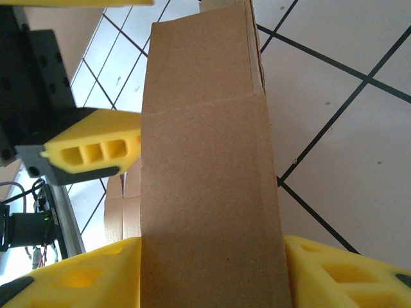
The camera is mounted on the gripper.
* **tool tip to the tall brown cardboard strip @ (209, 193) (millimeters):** 23
